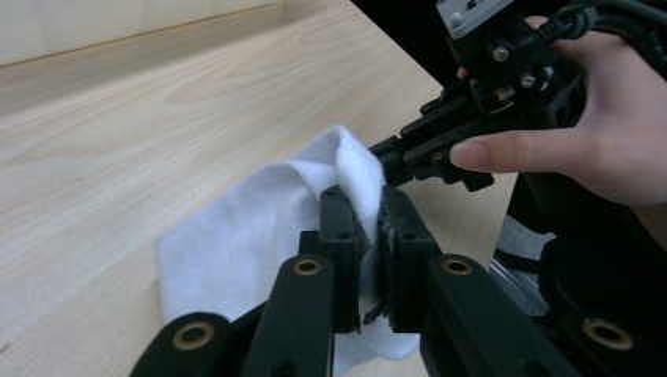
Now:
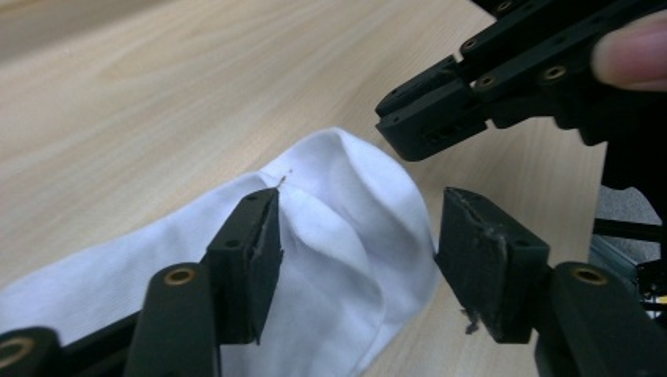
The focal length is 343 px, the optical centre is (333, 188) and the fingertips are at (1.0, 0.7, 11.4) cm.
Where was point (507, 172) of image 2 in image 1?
[441, 201]
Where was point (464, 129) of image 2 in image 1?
[400, 179]
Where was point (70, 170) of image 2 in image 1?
[148, 164]
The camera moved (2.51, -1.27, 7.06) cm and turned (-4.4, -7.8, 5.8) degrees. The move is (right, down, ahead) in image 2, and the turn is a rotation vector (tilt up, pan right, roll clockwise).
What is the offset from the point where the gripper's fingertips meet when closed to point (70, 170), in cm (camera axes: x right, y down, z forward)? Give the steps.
Match in image 1: (148, 164)
Lens distortion: small
Without the rotation = (148, 164) rotated by (4.4, 7.8, -5.8) degrees = (201, 155)
Disparity in x = 201 - 70 = 131 px
Pixels from centre = 201 - 333 = -132 px
Depth = (focal length * move right - pixels from centre * move ahead) / disparity = (343 * 2.51 - (-132) * 7.06) / 131 = (860.93 - (-931.92)) / 131 = 1792.85 / 131 = 13.7 cm
Right of the camera ~ -10.7 cm
Down from the camera ~ -0.7 cm
From the fingertips = (right, down, depth) - fingertips = (-10.7, -0.7, 13.7) - (1.0, 0.7, 11.4) = (-11.7, -1.4, 2.3) cm
Between the fingers? no
